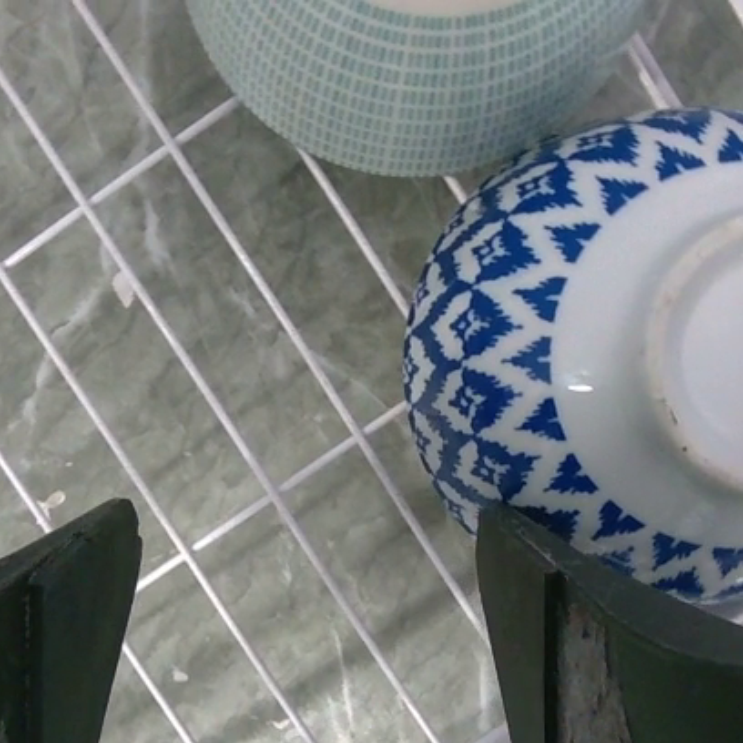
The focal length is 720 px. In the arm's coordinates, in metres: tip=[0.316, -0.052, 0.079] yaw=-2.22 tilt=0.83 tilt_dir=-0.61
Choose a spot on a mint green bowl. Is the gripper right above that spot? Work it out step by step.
Mint green bowl: pixel (383, 86)
Spot straight below the gripper: (334, 472)
Error right in the picture ≈ 0.013 m
Error up in the picture ≈ 0.086 m
Picture right, in the arm's axes = (cos(yaw), sin(yaw)) = (cos(-2.22), sin(-2.22)) = (-0.605, -0.797)
Picture up, in the arm's axes = (-sin(yaw), cos(yaw)) = (0.797, -0.605)
Move = error right * picture right + error up * picture up = 0.013 * (-0.605, -0.797) + 0.086 * (0.797, -0.605) = (0.061, -0.062) m
New position = tip + move = (0.316, -0.052) + (0.061, -0.062) = (0.377, -0.114) m
Length of the move = sqrt(0.061^2 + (-0.062)^2) = 0.087 m
Lined up (within 0.02 m)? 0.087 >= 0.02, so no
